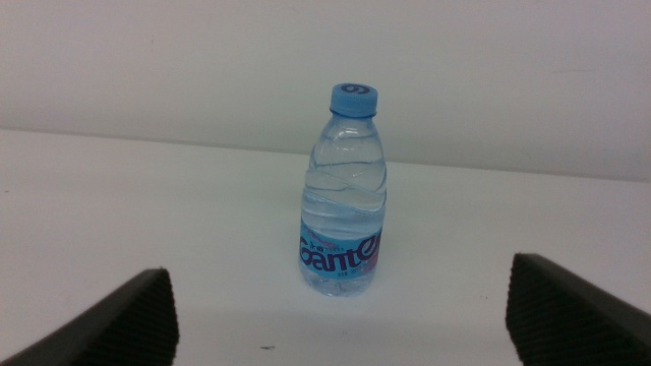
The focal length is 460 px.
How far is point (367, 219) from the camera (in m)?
0.340
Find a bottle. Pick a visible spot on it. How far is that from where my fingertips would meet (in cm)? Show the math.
Where the fingertips would meet: pixel (346, 309), depth ≈ 11.9 cm
Bottle: pixel (344, 191), depth ≈ 33.0 cm
Forward = object depth - fingertip depth = 33.0 - 11.9 = 21.1 cm
Right of the fingertips ≈ 1.1 cm
Down from the fingertips ≈ -2.8 cm
Distance = √(forward² + right² + down²) = √(21.1² + 1.1² + (-2.8)²) = 21.3 cm
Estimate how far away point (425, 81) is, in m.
0.593
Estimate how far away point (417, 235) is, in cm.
47.3
